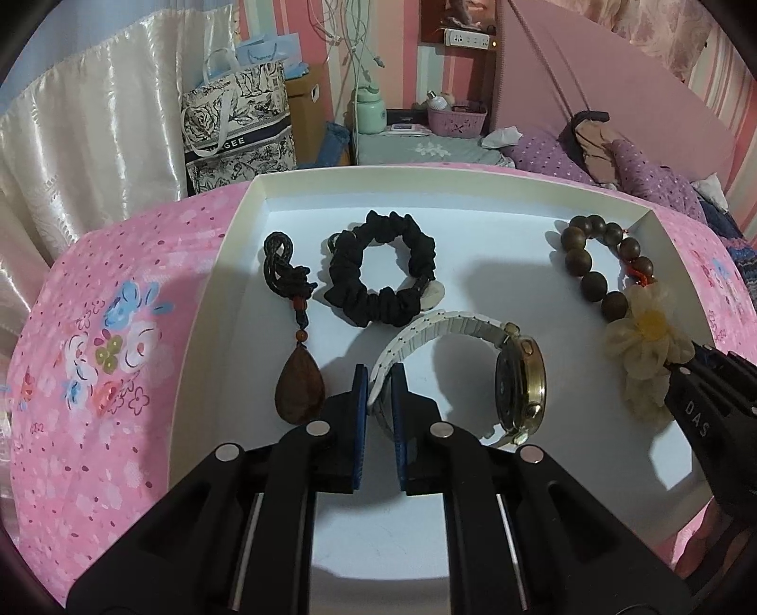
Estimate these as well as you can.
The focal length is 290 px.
Operator: Which is closer to the camera if you compare the black fabric scrunchie at (361, 306) and the brown teardrop stone at (301, 391)?
Robot: the brown teardrop stone
Operator: Could a parallel gripper set to 39mm close around the black fabric scrunchie at (361, 306)? Write 1 for yes and 0 for no.
Robot: 0
Operator: In this picture, how far from the camera is the gold-rimmed round wristwatch?
Robot: around 96mm
